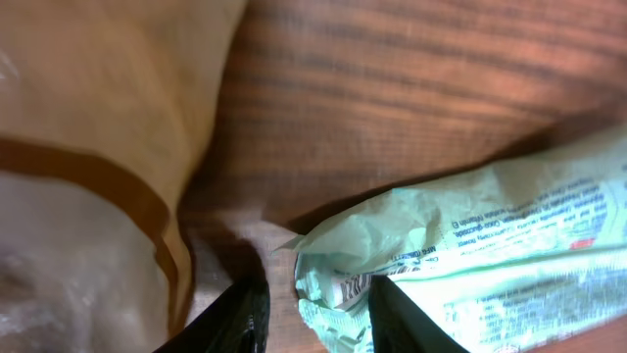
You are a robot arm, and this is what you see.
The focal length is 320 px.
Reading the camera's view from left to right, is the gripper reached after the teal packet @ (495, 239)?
no
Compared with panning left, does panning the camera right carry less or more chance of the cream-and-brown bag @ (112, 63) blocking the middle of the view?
less
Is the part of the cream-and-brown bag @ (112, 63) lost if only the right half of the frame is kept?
yes
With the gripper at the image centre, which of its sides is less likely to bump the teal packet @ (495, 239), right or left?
left
